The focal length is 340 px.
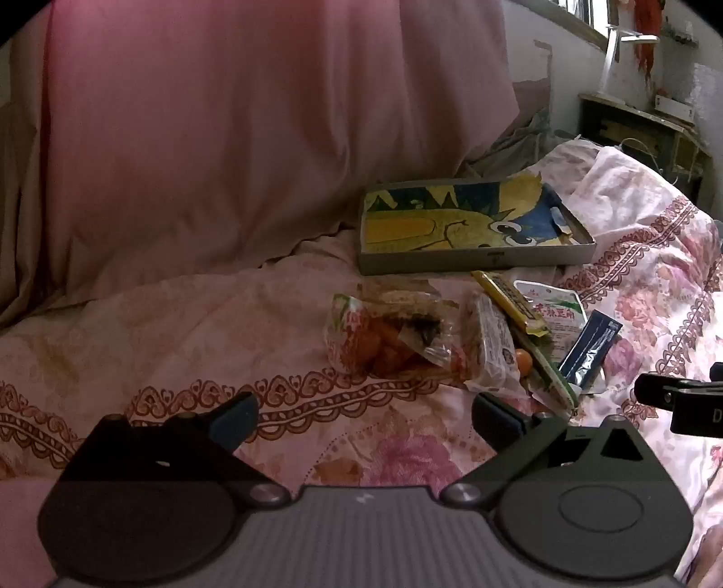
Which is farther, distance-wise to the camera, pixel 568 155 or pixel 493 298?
pixel 568 155

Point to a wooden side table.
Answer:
(642, 131)

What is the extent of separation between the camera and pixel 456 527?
4.9cm

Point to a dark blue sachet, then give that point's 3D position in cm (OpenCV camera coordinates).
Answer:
(590, 346), at (25.0, 3.5, 31.4)

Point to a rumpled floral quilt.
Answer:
(655, 235)

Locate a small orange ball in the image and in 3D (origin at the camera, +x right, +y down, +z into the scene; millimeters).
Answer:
[524,361], at (153, 44, 297)

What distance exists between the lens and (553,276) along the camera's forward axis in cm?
42.2

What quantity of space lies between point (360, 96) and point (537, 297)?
40.7 cm

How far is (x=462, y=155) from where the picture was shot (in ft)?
1.868

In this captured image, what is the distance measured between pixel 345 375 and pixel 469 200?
0.450m

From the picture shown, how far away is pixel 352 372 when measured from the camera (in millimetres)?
312

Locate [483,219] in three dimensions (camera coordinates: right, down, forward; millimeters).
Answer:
(200, -163, 537)

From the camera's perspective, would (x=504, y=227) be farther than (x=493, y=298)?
Yes

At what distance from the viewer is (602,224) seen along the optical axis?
469 mm

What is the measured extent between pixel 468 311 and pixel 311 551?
1.083 ft

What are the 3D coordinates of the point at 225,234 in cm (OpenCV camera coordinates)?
(-23.0, -13.1, 50.4)

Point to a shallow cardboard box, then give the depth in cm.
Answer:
[475,260], 42.5 cm

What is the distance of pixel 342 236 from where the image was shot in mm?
520

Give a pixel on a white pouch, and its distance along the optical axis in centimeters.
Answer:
(554, 317), 35.3 centimeters

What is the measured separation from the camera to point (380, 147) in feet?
1.817

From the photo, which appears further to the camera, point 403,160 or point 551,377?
point 403,160

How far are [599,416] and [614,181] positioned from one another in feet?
1.732

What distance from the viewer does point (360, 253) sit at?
43.7cm
